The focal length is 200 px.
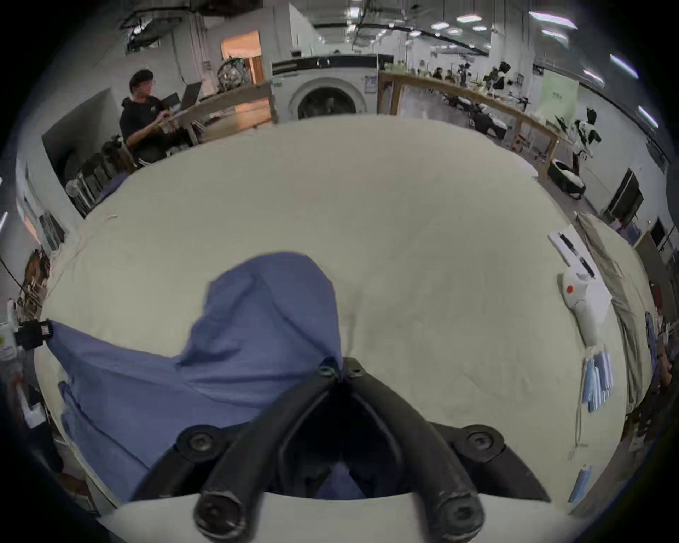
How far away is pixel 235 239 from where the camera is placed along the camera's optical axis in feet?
0.872

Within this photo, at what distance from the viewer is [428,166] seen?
1.195 feet

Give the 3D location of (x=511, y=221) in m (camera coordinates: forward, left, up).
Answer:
(0.273, -0.317, 0.092)

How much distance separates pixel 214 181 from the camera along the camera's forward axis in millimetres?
375

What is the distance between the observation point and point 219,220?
0.293 meters

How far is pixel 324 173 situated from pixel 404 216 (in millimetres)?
177

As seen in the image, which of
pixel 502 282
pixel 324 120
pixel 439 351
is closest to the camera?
pixel 439 351

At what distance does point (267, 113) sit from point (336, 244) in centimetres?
165.6

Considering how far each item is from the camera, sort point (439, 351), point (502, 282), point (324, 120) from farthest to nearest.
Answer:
1. point (324, 120)
2. point (502, 282)
3. point (439, 351)

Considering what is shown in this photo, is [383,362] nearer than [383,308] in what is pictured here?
Yes

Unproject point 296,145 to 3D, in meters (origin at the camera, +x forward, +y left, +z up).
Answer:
(0.442, 0.110, 0.322)

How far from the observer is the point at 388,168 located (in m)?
0.355

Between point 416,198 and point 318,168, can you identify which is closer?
point 416,198

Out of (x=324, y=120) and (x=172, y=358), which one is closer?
(x=172, y=358)

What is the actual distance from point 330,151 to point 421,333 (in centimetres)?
41.5

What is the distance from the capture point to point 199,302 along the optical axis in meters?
0.214

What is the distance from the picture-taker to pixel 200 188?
1.189ft

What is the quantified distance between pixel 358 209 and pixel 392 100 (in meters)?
1.195

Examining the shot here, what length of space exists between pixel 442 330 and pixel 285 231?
231mm

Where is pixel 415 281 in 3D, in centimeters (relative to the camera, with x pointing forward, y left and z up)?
(21.8, -8.7, -1.1)

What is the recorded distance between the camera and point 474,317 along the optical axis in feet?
0.622

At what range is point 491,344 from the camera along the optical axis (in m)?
0.170

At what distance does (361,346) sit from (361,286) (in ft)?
0.214
